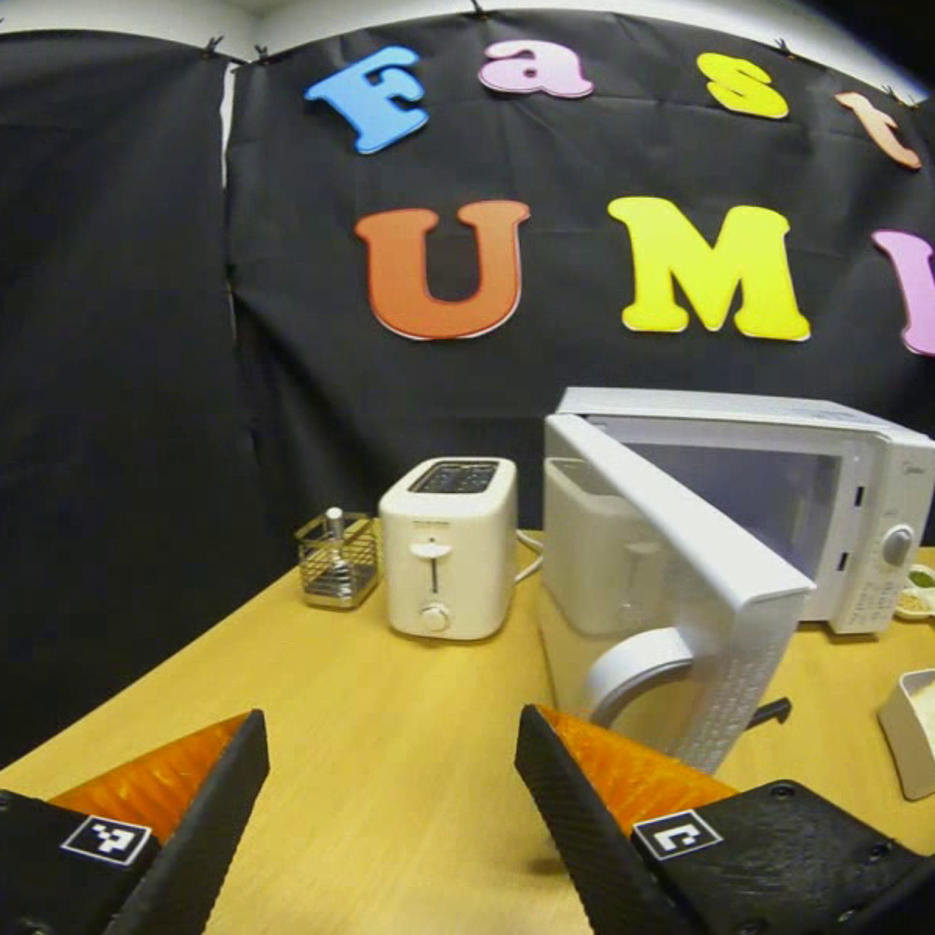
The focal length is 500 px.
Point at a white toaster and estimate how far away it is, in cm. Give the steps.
Pixel: (450, 503)
Opposite edges: (383, 549), (515, 549)
Size in pixels = 515 − 383 = 132 px
Real size ≈ 12.5 cm
Distance = focal length × real size / size in pixels = 500 × 12.5 / 132 = 47.3 cm
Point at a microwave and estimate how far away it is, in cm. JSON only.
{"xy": [817, 475], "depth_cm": 37.0}
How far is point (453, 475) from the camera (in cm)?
54.9
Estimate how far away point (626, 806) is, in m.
0.084
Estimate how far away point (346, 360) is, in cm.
82.2
